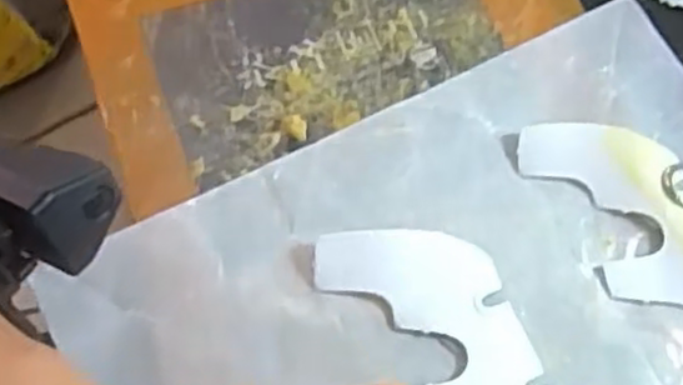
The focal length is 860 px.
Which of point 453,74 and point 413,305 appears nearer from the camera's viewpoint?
point 413,305

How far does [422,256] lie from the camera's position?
0.327 meters

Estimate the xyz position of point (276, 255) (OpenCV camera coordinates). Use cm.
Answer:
(-2.4, 2.3, 33.4)

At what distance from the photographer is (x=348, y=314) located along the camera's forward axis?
0.325 meters

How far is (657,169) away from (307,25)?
16.2 centimetres

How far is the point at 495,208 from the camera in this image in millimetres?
341

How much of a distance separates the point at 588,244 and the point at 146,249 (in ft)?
0.551

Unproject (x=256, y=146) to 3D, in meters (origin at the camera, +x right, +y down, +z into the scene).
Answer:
(-0.034, -0.019, 0.355)

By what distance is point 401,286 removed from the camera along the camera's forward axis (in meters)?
0.325

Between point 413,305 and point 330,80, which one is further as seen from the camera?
point 330,80

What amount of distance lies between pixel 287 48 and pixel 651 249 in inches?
6.83

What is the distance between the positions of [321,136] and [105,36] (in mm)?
109

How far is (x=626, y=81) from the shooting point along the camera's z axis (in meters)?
0.359

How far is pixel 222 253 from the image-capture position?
13.20 inches

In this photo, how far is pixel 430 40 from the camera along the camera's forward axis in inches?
14.72

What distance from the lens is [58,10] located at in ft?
3.835

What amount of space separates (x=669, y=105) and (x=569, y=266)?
3.43 inches

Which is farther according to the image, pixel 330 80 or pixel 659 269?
pixel 330 80

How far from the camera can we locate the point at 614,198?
33.7cm

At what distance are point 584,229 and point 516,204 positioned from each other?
29 mm

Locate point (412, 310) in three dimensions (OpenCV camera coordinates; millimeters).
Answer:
(27, 43, 323)
